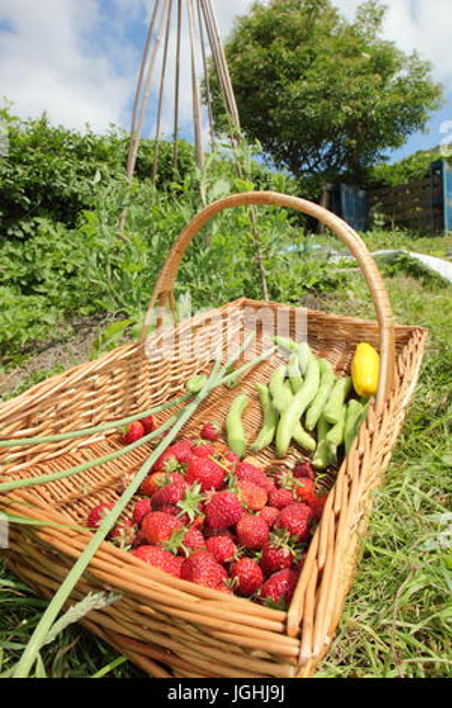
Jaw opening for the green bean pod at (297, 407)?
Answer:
1.7 cm
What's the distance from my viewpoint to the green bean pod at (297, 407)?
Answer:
61.1 cm
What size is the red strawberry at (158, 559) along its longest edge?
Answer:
3.8 cm
